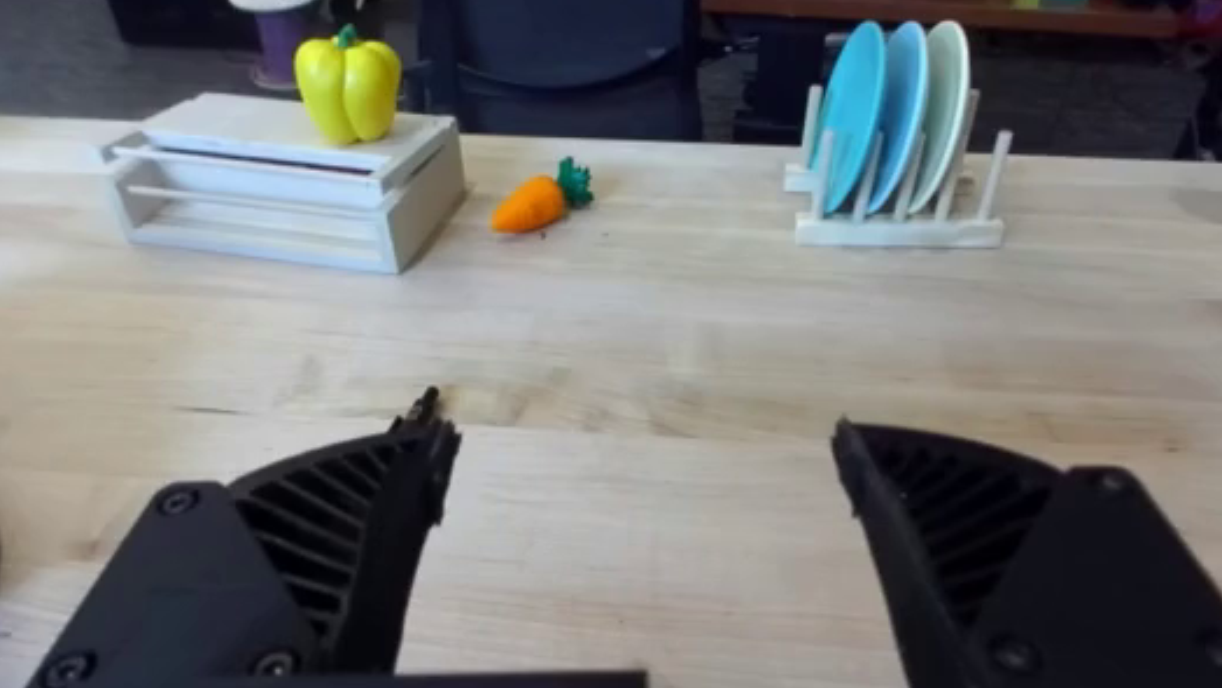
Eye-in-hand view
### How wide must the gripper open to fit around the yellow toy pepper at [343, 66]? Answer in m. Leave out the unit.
0.057

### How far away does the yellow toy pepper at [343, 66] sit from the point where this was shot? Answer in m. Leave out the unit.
0.485

